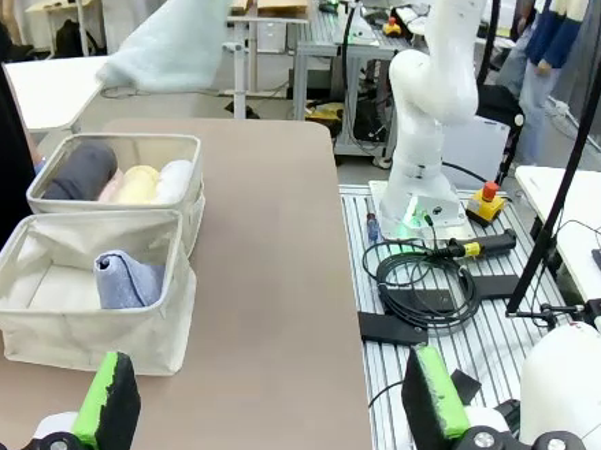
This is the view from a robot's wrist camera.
| the light blue folded towel located at <129, 281> depth from viewpoint | 581 mm |
| the pale teal folded towel located at <166, 37> depth (from camera) | 565 mm |
| the point at <446, 90> range from camera | 936 mm |
